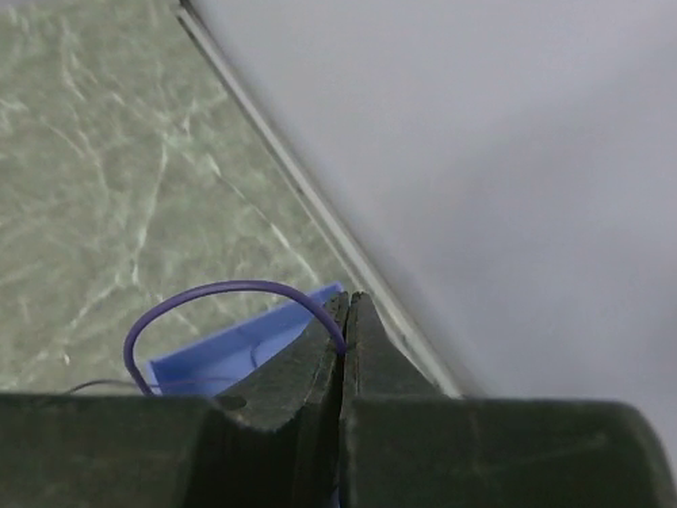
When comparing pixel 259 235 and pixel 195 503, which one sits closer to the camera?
pixel 195 503

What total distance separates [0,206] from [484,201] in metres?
0.451

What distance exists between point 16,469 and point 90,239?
1.758 ft

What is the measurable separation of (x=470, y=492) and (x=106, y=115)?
2.070ft

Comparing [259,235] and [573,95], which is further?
[259,235]

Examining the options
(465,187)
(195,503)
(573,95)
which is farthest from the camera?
(465,187)

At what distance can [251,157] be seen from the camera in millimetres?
588

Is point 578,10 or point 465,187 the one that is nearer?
point 578,10

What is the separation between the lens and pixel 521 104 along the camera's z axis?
1.071ft

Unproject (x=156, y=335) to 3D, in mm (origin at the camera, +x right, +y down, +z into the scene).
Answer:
(-164, 73, 492)

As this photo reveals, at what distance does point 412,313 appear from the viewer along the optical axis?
568 mm

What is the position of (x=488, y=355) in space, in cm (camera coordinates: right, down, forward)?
(14.1, 9.6, 49.7)

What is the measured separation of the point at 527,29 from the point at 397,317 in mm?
327

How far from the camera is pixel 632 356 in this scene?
346mm

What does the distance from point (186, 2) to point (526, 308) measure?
1.981 feet

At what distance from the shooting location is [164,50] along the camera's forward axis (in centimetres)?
63.3

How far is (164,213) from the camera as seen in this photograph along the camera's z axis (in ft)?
1.785

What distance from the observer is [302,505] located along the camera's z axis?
0.205 feet

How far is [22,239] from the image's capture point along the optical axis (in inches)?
20.15

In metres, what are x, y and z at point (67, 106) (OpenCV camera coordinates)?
(-0.291, -0.159, 0.580)

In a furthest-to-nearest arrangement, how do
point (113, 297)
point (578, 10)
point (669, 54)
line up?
point (113, 297) > point (578, 10) > point (669, 54)

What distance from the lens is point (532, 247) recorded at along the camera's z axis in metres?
0.378

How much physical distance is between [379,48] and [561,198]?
7.53 inches
